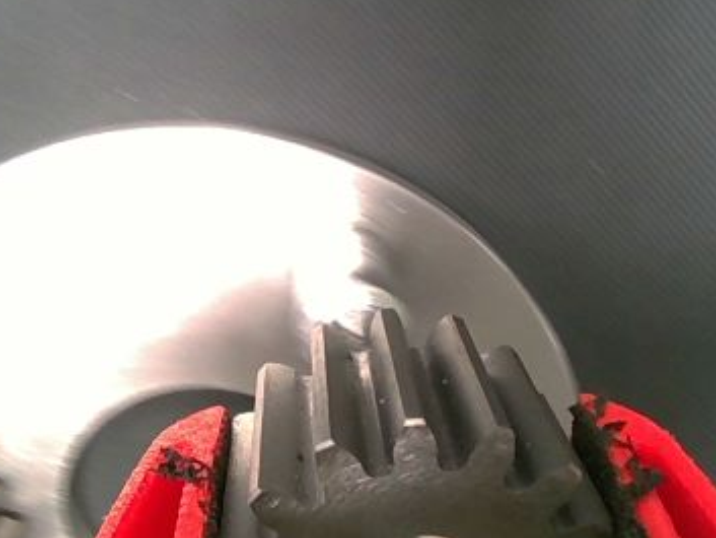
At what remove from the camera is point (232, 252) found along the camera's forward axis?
0.126m

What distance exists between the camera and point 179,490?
78 millimetres

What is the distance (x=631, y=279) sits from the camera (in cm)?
13.8

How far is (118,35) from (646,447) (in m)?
0.093

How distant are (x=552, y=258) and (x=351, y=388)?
0.062m

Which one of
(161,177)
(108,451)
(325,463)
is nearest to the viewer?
(325,463)

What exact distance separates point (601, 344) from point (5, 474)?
109mm

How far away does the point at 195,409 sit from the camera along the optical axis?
0.139m

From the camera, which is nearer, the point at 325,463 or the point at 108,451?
the point at 325,463

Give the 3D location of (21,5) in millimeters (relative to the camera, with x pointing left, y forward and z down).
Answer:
(51, 115, -40)

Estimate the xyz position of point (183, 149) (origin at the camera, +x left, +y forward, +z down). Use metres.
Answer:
(0.027, 0.120, -0.019)

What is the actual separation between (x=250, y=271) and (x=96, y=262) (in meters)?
0.025

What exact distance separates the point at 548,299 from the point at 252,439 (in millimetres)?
69

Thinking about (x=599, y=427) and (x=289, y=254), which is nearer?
(x=599, y=427)

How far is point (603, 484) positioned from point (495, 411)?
0.014 metres

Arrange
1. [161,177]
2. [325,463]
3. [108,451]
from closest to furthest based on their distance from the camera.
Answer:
[325,463] → [161,177] → [108,451]

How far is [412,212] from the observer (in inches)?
4.97

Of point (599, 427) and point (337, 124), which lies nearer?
point (599, 427)

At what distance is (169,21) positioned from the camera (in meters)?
0.118

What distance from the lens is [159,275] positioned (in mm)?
126

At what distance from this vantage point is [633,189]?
13.3cm

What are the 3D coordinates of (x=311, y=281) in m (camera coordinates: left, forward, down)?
(0.008, 0.127, 0.002)

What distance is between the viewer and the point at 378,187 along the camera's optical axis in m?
0.124
